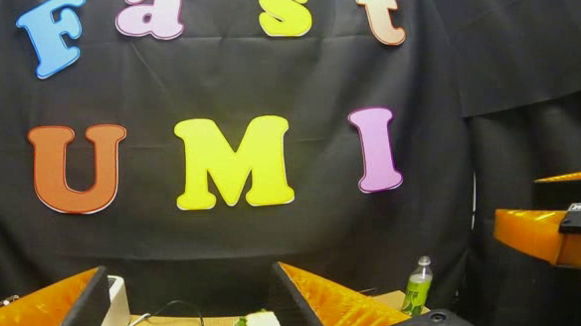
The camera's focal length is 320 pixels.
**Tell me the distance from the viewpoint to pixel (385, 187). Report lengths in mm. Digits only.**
1043

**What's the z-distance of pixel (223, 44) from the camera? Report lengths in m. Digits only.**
0.94

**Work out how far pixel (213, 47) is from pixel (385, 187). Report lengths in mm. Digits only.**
767

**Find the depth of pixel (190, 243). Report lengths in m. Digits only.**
0.89

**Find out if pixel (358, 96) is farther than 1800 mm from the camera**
No

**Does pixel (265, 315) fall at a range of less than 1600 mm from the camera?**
Yes

